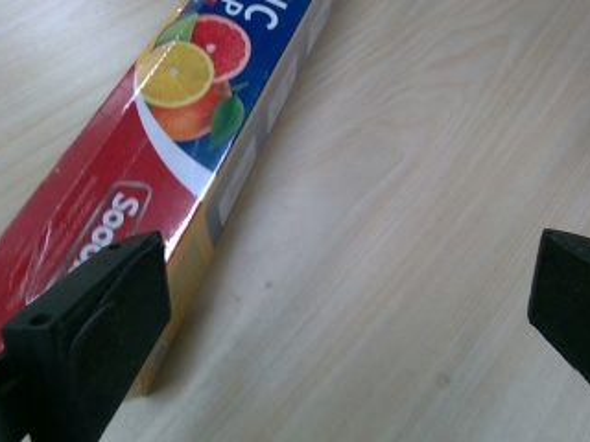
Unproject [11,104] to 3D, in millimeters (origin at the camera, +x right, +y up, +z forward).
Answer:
(-140, 58, 202)

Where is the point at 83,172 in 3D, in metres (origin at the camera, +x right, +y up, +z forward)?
(-0.069, 0.016, 0.134)

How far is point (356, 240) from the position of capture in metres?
0.19

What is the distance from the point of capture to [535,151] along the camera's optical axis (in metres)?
0.22

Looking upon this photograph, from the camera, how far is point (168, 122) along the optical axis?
0.469 ft

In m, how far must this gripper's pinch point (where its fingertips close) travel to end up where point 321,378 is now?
0.08

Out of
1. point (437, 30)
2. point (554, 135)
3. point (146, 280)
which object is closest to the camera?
point (146, 280)

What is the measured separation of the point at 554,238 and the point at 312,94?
164 mm

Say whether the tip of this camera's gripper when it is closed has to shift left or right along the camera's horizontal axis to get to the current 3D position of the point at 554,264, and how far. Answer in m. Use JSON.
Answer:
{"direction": "right", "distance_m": 0.041}

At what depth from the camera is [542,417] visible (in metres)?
0.17

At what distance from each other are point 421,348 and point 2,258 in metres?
0.16

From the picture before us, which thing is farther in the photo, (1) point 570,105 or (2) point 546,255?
(1) point 570,105

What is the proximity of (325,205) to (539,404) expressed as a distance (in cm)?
12.8

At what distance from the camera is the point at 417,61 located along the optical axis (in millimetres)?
240

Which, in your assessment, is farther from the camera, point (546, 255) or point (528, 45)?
point (528, 45)

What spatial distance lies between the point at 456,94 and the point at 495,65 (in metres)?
0.04

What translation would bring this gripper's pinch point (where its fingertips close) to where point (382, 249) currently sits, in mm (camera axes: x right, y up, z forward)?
(28, -6, 76)

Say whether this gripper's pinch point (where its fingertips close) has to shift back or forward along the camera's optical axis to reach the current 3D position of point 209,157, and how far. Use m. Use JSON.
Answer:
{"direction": "forward", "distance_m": 0.027}

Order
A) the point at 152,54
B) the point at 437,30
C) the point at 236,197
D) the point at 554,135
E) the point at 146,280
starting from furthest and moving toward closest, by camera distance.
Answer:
the point at 437,30
the point at 554,135
the point at 236,197
the point at 152,54
the point at 146,280

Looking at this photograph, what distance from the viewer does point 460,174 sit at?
0.21 meters

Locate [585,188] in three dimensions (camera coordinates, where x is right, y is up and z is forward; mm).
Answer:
(160, 18, 213)

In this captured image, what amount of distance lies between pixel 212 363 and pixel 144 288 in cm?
9.2

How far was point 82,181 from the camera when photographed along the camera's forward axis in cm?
13.3

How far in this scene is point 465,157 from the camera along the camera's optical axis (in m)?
0.21

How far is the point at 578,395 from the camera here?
16.9 centimetres

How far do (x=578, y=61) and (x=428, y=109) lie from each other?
120 mm
